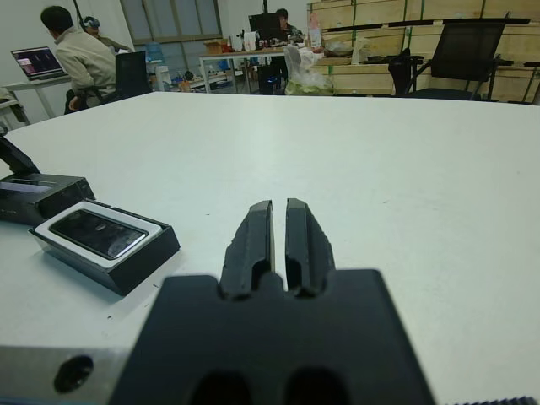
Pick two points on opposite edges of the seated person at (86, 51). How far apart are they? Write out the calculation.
True span ≈ 36.8 cm
Endpoints: (58, 60), (107, 46)
Apparent span = sqrt((107 - 58)^2 + (60 - 46)^2) = 51 px
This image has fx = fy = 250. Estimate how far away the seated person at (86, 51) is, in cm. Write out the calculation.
Distance from the camera = focal length * true span / apparent span = 250 * 36.8 / 51 = 180.4 cm
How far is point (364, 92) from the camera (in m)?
2.35
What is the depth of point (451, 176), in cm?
24.6
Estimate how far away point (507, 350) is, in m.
0.11
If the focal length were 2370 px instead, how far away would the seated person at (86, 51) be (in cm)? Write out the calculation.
Distance from the camera = focal length * true span / apparent span = 2370 * 36.8 / 51 = 1710.1 cm
